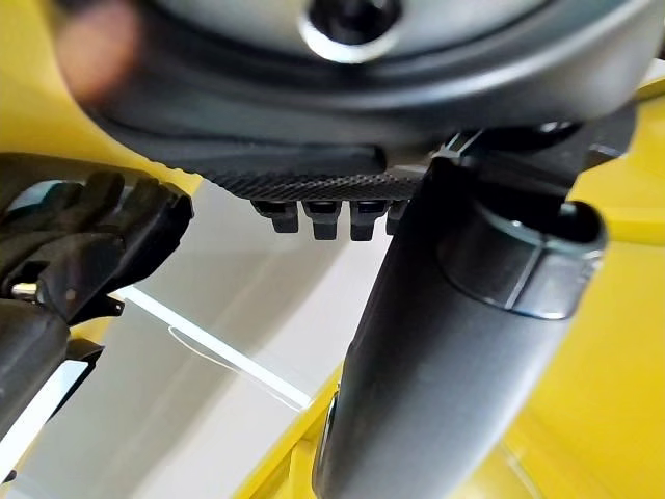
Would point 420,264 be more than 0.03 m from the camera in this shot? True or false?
true
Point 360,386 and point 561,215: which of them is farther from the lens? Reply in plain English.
Point 360,386 is further away.
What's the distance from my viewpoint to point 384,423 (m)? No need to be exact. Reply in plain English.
Close to 0.07 m.
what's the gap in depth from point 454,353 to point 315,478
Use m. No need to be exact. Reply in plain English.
0.04 m behind.
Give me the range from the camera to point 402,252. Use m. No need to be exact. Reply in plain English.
I'd say 0.07 m.
